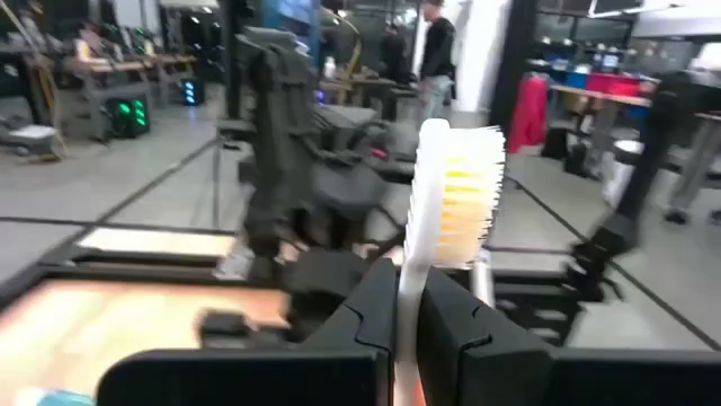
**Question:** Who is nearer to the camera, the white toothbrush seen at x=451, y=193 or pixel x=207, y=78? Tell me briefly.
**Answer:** Going with the white toothbrush seen at x=451, y=193.

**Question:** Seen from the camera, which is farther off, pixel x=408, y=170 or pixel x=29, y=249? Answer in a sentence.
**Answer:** I think pixel x=29, y=249.

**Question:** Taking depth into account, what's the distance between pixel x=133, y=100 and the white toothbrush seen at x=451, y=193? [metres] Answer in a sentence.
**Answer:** It comes to 5.32 m.

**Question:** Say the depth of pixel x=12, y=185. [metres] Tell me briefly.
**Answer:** Approximately 3.00 m.

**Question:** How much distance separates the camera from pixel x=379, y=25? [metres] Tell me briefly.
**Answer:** Somewhere near 3.42 m.

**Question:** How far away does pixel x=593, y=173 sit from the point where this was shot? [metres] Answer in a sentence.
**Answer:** It's 4.36 m away.

